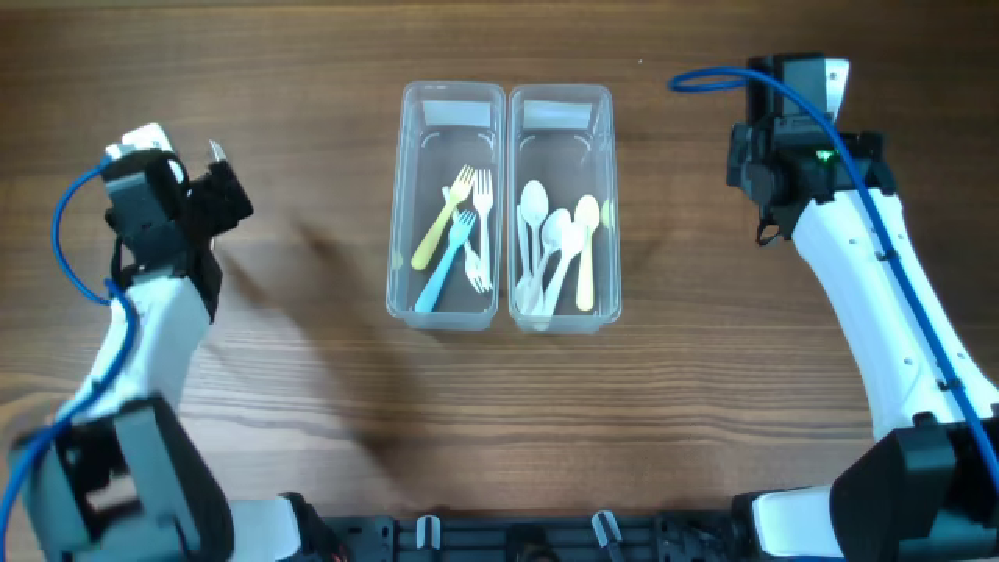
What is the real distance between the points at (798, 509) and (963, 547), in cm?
16.5
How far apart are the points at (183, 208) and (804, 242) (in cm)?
54.5
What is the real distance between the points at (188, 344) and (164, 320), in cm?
3.4
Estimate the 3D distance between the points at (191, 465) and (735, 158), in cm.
58.3
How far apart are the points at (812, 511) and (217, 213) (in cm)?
65.0
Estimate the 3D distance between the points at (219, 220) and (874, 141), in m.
0.678
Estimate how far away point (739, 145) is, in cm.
73.8
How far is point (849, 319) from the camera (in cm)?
49.1
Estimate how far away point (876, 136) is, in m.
0.678
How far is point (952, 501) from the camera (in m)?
0.445
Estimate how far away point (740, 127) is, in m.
0.733
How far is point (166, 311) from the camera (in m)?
0.555
